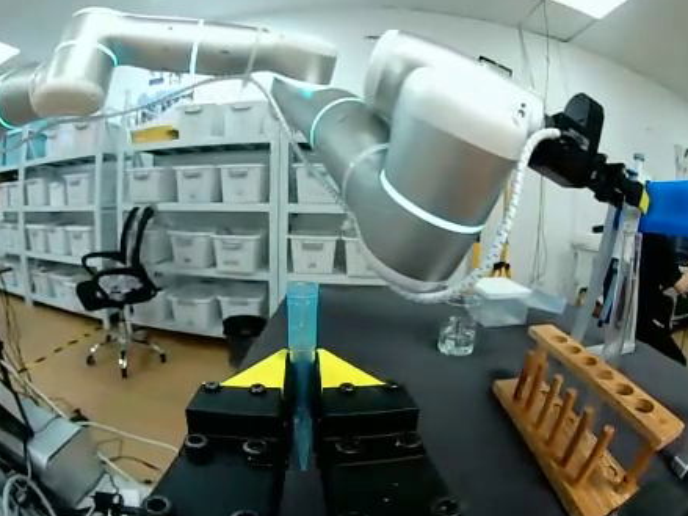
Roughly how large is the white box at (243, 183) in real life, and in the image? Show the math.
Physical size ≈ 28.6 cm
Edges: (221, 183), (267, 183)
Size in the image = 267 − 221 = 46 px
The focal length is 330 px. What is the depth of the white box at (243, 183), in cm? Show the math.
Depth = focal length × physical size / size in the image = 330 × 28.6 / 46 = 205.2 cm
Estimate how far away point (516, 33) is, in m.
2.092
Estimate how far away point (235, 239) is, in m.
1.933
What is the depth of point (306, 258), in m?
1.958
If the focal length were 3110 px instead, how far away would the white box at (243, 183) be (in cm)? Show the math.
Depth = focal length × physical size / size in the image = 3110 × 28.6 / 46 = 1933.6 cm
